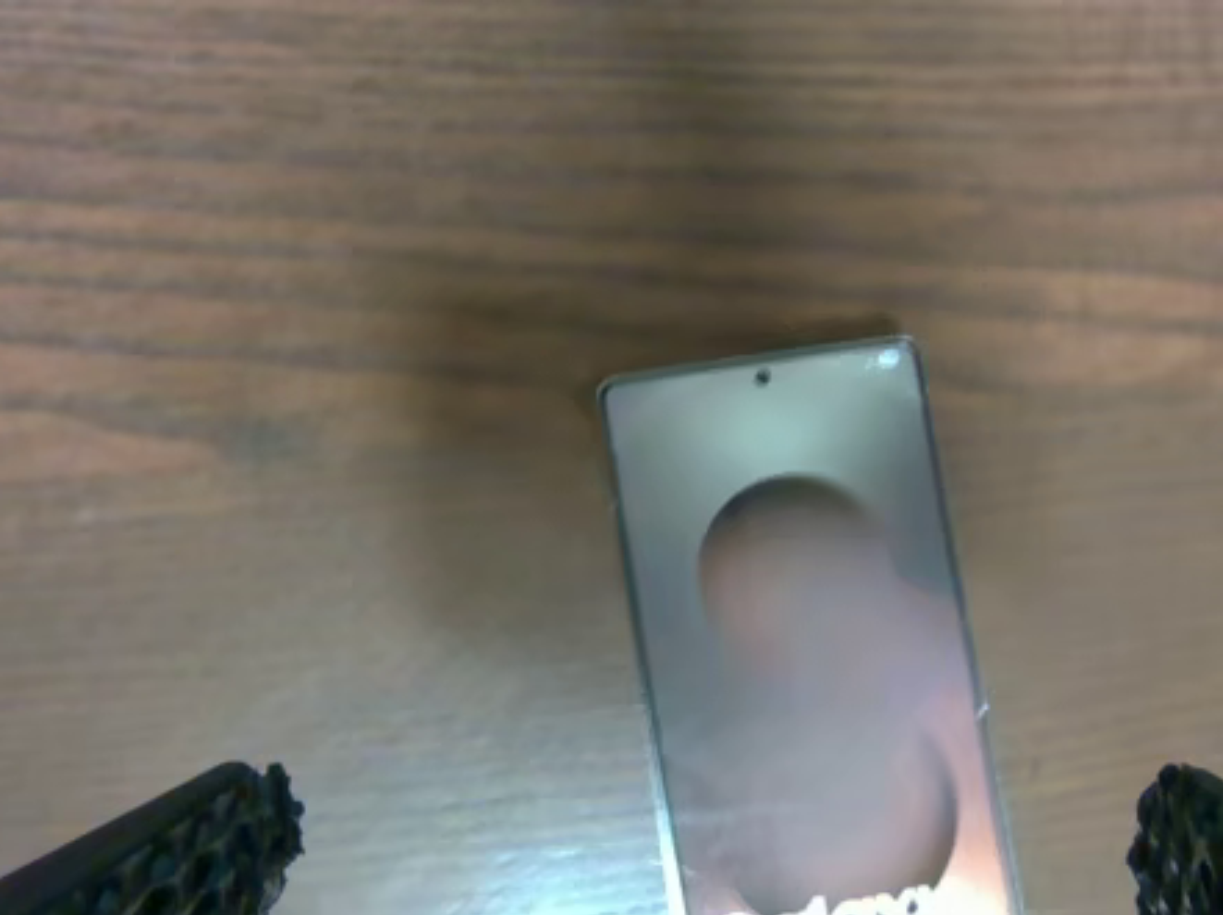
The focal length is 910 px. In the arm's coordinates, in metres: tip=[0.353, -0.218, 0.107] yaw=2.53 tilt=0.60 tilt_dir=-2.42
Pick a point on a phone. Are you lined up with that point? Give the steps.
Phone: pixel (833, 827)
Spot straight below the gripper: (629, 707)
Gap right in the image: about 0.048 m
Gap up in the image: about -0.029 m
Image right, in the arm's axes = (cos(yaw), sin(yaw)) = (cos(2.53), sin(2.53)) = (-0.819, 0.574)
Image up, in the arm's axes = (-sin(yaw), cos(yaw)) = (-0.574, -0.819)
Move = gap right * image right + gap up * image up = 0.048 * (-0.819, 0.574) + (-0.029) * (-0.574, -0.819) = (-0.023, 0.051) m
New position = tip + move = (0.353, -0.218) + (-0.023, 0.051) = (0.330, -0.167) m
Length of the move = sqrt((-0.023)^2 + 0.051^2) = 0.056 m
Lined up (within 0.02 m)? 0.056 >= 0.02, so no
